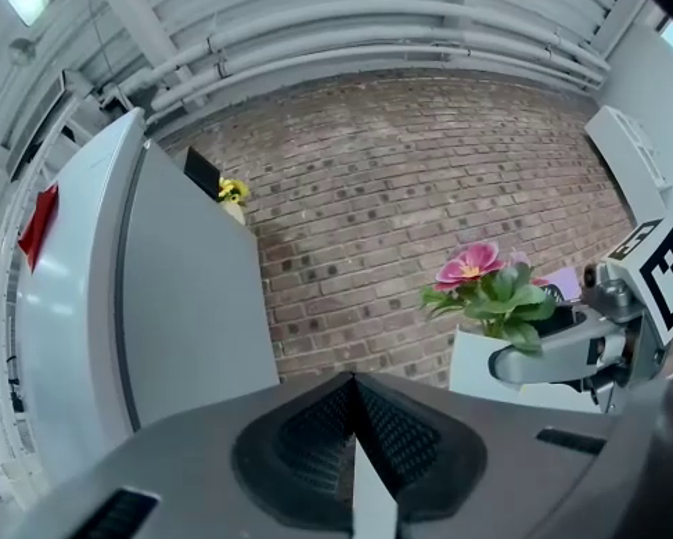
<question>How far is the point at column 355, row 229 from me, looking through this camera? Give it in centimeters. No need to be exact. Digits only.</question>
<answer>78</answer>
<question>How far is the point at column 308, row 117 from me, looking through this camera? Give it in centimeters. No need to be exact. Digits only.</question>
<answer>96</answer>
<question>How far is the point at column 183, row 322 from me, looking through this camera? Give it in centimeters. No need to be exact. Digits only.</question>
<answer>32</answer>
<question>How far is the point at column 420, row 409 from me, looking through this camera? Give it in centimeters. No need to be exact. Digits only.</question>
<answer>6</answer>
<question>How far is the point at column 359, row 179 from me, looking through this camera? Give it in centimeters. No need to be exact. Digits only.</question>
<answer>83</answer>
